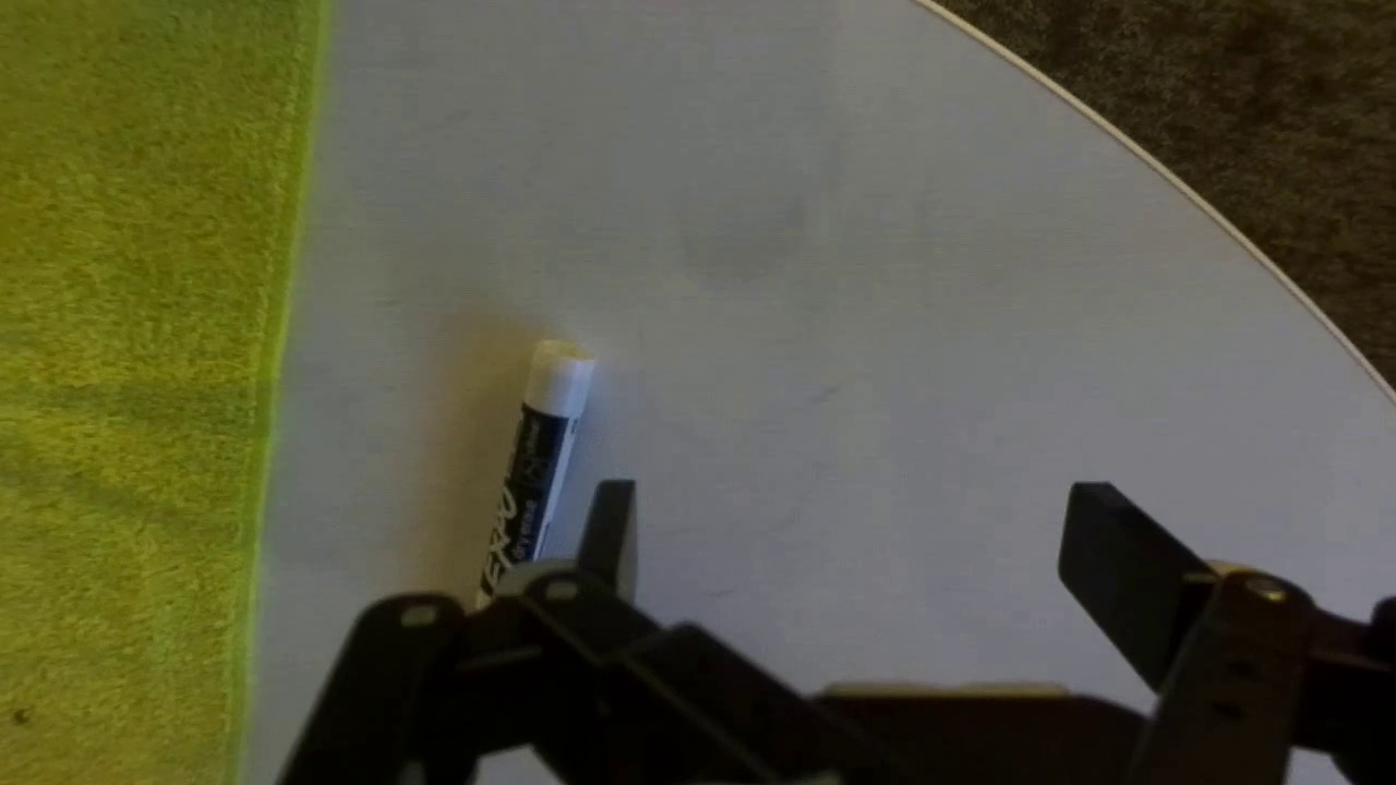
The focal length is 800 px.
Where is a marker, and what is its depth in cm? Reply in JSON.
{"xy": [534, 475], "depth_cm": 24.0}
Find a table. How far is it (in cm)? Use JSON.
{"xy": [829, 217], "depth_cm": 23.2}
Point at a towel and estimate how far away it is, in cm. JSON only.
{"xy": [131, 382], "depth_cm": 25.0}
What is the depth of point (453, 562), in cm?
26.9
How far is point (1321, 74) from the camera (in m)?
0.917
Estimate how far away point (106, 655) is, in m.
0.280
